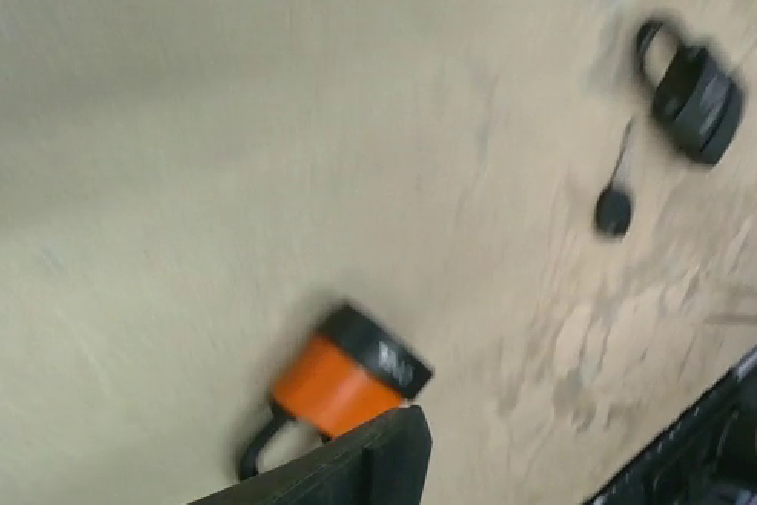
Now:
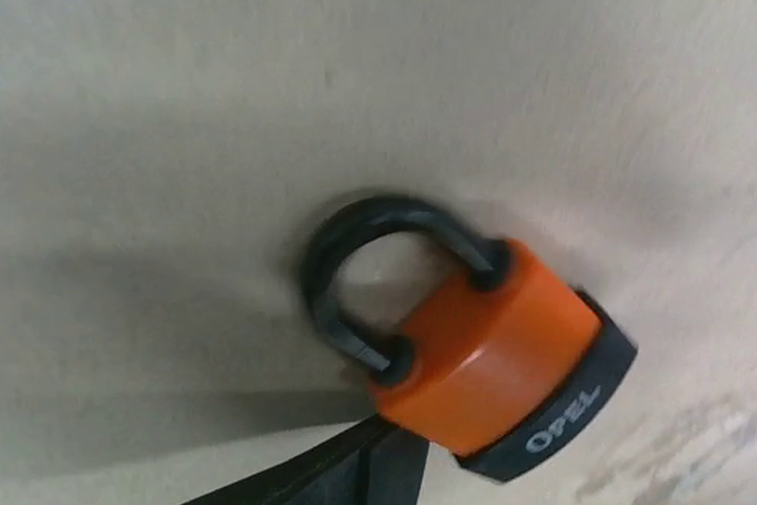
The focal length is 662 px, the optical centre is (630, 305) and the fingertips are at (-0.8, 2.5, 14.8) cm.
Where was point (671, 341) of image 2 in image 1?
[470, 285]
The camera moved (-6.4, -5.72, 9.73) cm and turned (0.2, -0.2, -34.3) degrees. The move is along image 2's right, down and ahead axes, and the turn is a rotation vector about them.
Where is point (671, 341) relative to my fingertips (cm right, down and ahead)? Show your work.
In image 1: (470, 285)
Lens distortion: small
With the camera's turn undone = (470, 285) rotated by (-0.2, 0.2, 34.3) degrees = (511, 201)
Shift in x = 511 - 671 = -160 px
Pixels from centre = 511 - 630 = -119 px
Depth = (focal length × move right - pixels from centre × move ahead) / shift = (662 × (-6.4) - (-119) × 9.73) / (-160) = (-4236.8 - (-1157.87)) / (-160) = -3078.93 / (-160) = 19.2 cm
Right of the camera = (x - centre x) × depth / focal length = (671 - 630) × 19.2 / 662 = 1.2 cm
Down from the camera = (y - centre y) × depth / focal length = (341 - 305) × 19.2 / 662 = 1.0 cm
From the fingertips = (right, down, depth) - fingertips = (1.2, 1.0, 19.2) - (-0.8, 2.5, 14.8) = (2.0, -1.5, 4.4) cm
Between the fingers? no
